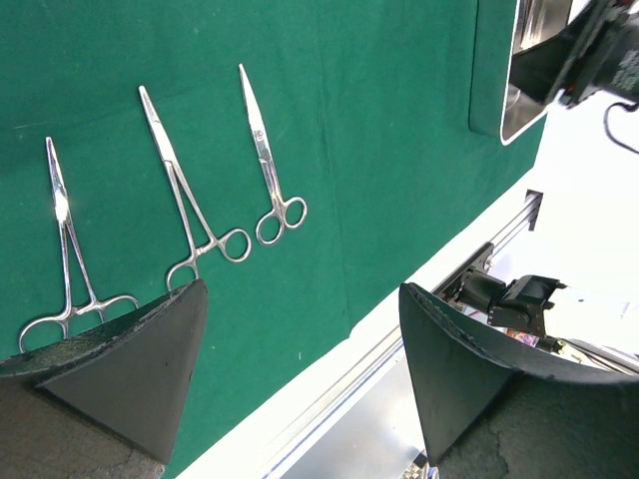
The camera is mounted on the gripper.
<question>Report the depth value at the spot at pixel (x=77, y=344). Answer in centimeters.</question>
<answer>8.4</answer>
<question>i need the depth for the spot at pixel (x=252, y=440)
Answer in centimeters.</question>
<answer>40.6</answer>
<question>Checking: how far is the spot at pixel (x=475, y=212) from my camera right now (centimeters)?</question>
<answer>60.0</answer>
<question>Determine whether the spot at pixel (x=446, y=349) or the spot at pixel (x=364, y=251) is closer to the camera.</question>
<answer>spot at pixel (x=446, y=349)</answer>
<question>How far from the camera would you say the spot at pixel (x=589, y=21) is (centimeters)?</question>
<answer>34.9</answer>
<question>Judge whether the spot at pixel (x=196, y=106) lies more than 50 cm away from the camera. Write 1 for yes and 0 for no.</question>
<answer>0</answer>
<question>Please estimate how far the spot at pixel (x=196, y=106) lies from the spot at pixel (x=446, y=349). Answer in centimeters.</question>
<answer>20.6</answer>
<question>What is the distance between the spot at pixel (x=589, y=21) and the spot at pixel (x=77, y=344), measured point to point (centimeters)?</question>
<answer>45.5</answer>
